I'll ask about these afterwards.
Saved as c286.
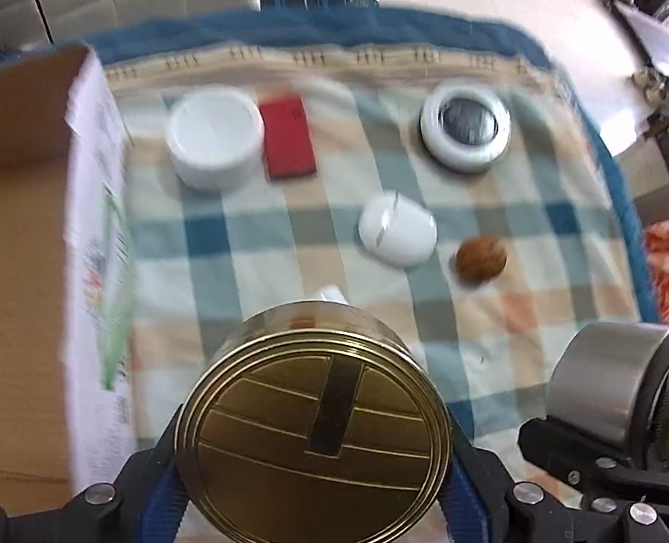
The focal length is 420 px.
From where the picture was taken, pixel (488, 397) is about 267 millimetres away.
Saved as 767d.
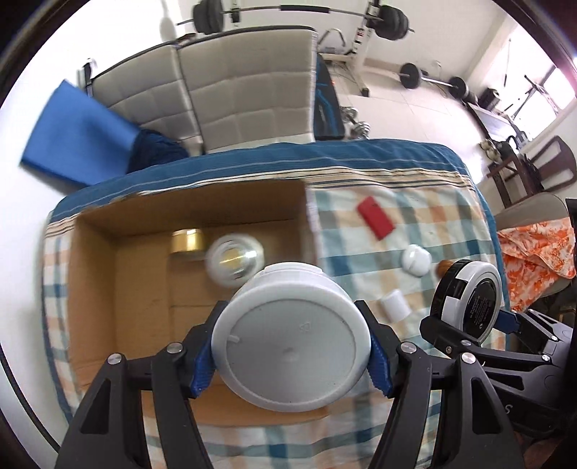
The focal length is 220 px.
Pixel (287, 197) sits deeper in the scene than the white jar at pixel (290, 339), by 184 millimetres.
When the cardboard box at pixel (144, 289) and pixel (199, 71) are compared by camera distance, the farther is pixel (199, 71).
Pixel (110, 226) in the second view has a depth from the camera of 263 millimetres.
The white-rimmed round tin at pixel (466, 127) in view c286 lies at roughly 311 millimetres from the camera.
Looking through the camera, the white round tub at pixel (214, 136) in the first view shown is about 256 millimetres away.
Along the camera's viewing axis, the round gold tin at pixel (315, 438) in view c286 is 88 millimetres out.
